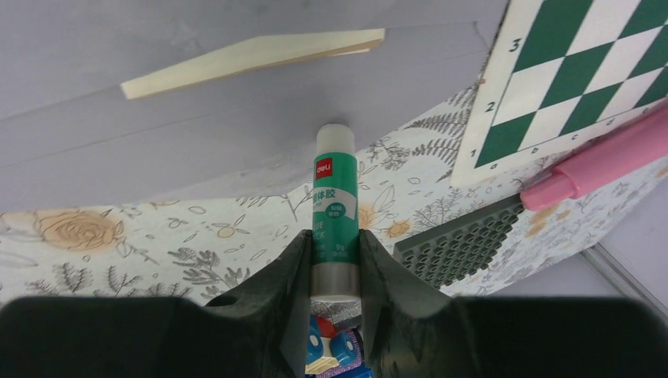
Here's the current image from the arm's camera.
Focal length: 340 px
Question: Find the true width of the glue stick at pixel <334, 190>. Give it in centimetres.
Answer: Something like 1.8 cm.

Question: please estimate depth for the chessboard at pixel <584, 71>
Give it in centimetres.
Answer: Approximately 20.5 cm.

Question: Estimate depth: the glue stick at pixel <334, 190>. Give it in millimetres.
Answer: About 140 mm from the camera.

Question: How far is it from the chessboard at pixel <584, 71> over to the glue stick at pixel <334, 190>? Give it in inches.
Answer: Somewhere around 7.1 in.

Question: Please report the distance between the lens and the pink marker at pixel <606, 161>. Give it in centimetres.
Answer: I'd estimate 27.2 cm.

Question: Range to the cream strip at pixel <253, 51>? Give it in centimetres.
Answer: Somewhere near 12.1 cm.

